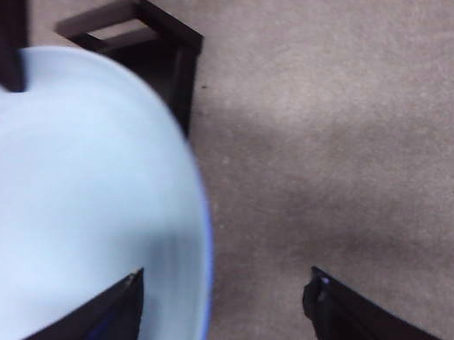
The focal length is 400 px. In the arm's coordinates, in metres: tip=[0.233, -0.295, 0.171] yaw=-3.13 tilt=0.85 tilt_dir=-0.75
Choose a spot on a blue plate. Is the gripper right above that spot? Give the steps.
Blue plate: pixel (54, 184)
Going straight down, the gripper lands at: (391, 277)
Error right in the picture ≈ -0.084 m
Error up in the picture ≈ 0.044 m
Picture right, in the arm's axes = (cos(yaw), sin(yaw)) = (cos(-3.13), sin(-3.13)) = (-1.000, -0.012)
Picture up, in the arm's axes = (-sin(yaw), cos(yaw)) = (0.012, -1.000)
Move = error right · picture right + error up · picture up = -0.084 · (-1.000, -0.012) + 0.044 · (0.012, -1.000) = (0.085, -0.043) m
New position = tip + move = (0.233, -0.295) + (0.085, -0.043) = (0.318, -0.338) m
Length of the move = √(0.085² + (-0.043)²) = 0.095 m
Lined up (within 0.02 m)? 0.095 ≥ 0.02, so no
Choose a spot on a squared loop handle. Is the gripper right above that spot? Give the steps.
Squared loop handle: pixel (159, 44)
Going straight down, the gripper lands at: (391, 277)
Error right in the picture ≈ -0.171 m
Error up in the picture ≈ 0.212 m
Picture right, in the arm's axes = (cos(yaw), sin(yaw)) = (cos(-3.13), sin(-3.13)) = (-1.000, -0.012)
Picture up, in the arm's axes = (-sin(yaw), cos(yaw)) = (0.012, -1.000)
Move = error right · picture right + error up · picture up = -0.171 · (-1.000, -0.012) + 0.212 · (0.012, -1.000) = (0.174, -0.210) m
New position = tip + move = (0.233, -0.295) + (0.174, -0.210) = (0.407, -0.505) m
Length of the move = √(0.174² + (-0.210)²) = 0.273 m
Lined up (within 0.02 m)? 0.273 ≥ 0.02, so no
